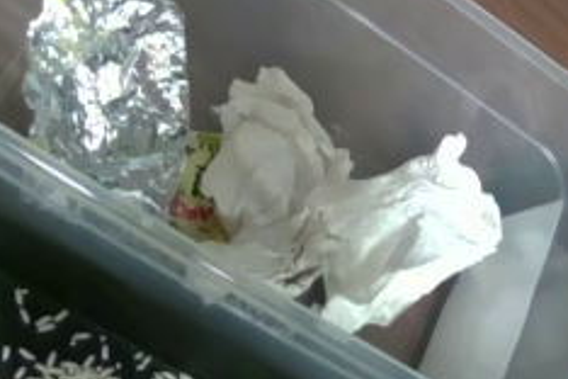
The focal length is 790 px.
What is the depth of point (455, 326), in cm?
32.5
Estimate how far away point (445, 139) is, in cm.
31.1
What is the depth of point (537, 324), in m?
0.280
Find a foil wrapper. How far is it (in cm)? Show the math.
Pixel: (108, 27)
Endpoints: (29, 60), (186, 75)
Size in the image = sqrt((186 - 29)^2 + (75 - 60)^2) = 158 px
Physical size: about 5.8 cm
Distance from the camera = focal length * physical size / size in the image = 790 * 5.8 / 158 = 29.0 cm
